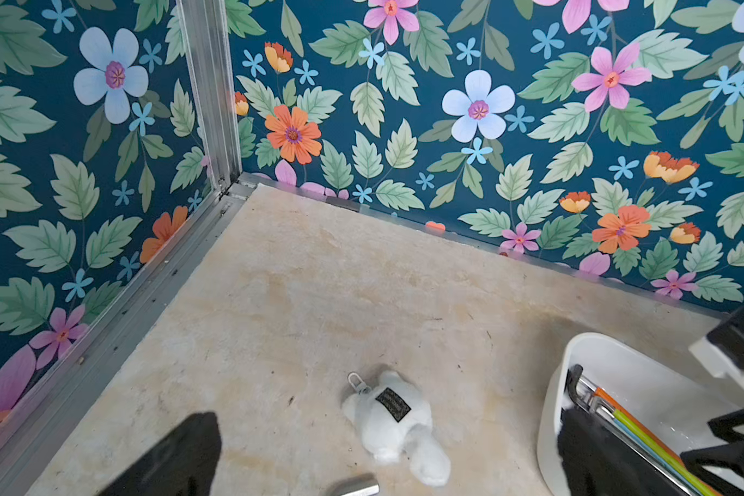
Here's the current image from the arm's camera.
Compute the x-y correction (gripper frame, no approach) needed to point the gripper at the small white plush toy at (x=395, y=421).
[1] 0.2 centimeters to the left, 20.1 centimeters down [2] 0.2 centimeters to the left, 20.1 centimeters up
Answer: 1
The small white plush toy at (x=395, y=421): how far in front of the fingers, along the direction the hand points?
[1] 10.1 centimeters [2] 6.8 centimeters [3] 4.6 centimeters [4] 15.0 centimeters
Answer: 4
